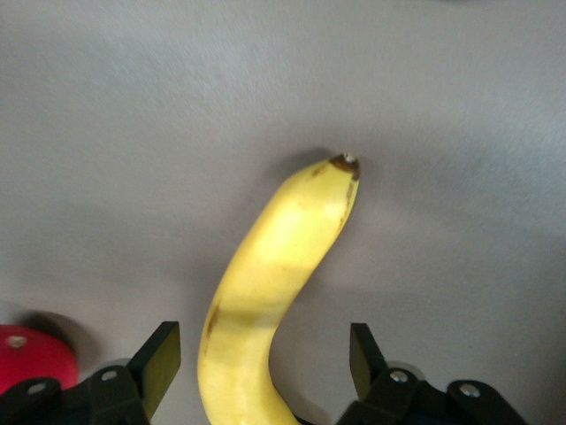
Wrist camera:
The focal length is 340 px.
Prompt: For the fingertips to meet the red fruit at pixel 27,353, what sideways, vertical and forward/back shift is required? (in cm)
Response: The red fruit at pixel 27,353 is 13.3 centimetres to the left, 1.6 centimetres down and 2.2 centimetres forward.

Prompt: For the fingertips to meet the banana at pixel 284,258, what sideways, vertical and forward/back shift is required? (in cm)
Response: The banana at pixel 284,258 is 1.0 centimetres to the right, 4.4 centimetres up and 0.7 centimetres back.

